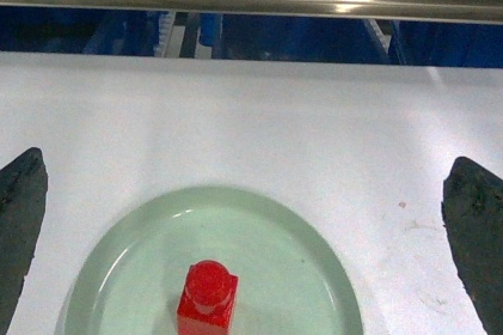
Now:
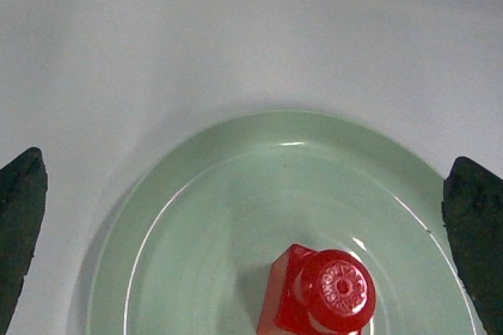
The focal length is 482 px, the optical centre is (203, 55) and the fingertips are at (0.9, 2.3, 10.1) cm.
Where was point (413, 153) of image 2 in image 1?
[287, 207]
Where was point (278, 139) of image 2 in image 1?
[199, 207]
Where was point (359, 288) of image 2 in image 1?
[222, 281]
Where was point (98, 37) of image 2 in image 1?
[82, 150]
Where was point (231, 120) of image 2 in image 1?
[165, 195]
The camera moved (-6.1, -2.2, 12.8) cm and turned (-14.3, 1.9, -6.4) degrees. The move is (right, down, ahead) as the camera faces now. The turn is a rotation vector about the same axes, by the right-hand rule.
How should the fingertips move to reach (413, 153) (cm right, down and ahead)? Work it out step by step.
In image 1: (287, 207)
Lens distortion: small
Without the rotation = (287, 207) rotated by (14.3, -1.9, 6.4) degrees = (257, 89)
Shift in x = 257 - 413 = -156 px
Pixels from centre = 257 - 203 = 54 px
Depth = (focal length * move right - pixels from centre * move ahead) / shift = (482 * (-6.1) - 54 * 12.8) / (-156) = (-2940.2 - 691.2) / (-156) = -3631.4 / (-156) = 23.3 cm
Right of the camera = (x - centre x) * depth / focal length = (413 - 203) * 23.3 / 482 = 10.2 cm
Down from the camera = (y - centre y) * depth / focal length = (153 - 55) * 23.3 / 482 = 4.7 cm
Offset = (right, down, depth) - fingertips = (10.2, 4.7, 23.3) - (0.9, 2.3, 10.1) = (9.3, 2.4, 13.2) cm
Between the fingers? no
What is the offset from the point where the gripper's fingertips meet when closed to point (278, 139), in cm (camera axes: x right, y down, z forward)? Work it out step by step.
In image 1: (199, 207)
Lens distortion: small
Without the rotation = (199, 207) rotated by (14.3, -1.9, 6.4) degrees = (174, 80)
Shift in x = 174 - 278 = -104 px
Pixels from centre = 174 - 203 = -29 px
Depth = (focal length * move right - pixels from centre * move ahead) / shift = (482 * (-6.1) - (-29) * 12.8) / (-104) = (-2940.2 - (-371.2)) / (-104) = -2569 / (-104) = 24.7 cm
Right of the camera = (x - centre x) * depth / focal length = (278 - 203) * 24.7 / 482 = 3.8 cm
Down from the camera = (y - centre y) * depth / focal length = (139 - 55) * 24.7 / 482 = 4.3 cm
Offset = (right, down, depth) - fingertips = (3.8, 4.3, 24.7) - (0.9, 2.3, 10.1) = (2.9, 2.0, 14.6) cm
Between the fingers? no
